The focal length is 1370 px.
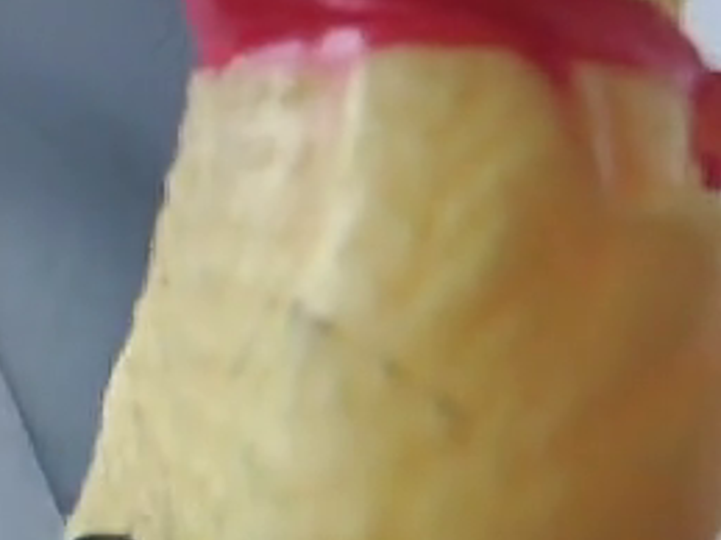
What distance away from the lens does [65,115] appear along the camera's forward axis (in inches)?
34.39

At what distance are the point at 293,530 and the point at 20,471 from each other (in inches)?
30.12

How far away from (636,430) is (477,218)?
17mm

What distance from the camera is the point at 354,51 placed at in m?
0.09

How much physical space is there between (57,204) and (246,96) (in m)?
0.79

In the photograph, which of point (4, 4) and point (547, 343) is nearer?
point (547, 343)

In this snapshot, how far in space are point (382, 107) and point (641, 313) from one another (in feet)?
0.07

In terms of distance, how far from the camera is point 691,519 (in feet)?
0.30

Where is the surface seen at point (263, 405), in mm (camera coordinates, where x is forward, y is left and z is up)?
(93, 7, -9)

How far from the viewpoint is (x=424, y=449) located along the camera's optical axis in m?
0.09

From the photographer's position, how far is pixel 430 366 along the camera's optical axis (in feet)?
0.29

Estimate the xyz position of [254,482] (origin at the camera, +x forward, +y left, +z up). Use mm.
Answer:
(92, 7, -14)

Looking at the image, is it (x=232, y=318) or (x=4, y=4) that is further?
(x=4, y=4)

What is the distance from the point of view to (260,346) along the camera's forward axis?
95mm

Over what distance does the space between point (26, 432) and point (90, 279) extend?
105mm

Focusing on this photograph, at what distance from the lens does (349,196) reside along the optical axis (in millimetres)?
92

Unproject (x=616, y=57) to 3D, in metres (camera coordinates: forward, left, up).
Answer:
(0.096, -0.018, 0.015)

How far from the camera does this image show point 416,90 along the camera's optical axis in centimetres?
9.2

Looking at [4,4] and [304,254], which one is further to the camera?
[4,4]

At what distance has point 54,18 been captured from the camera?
2.883ft
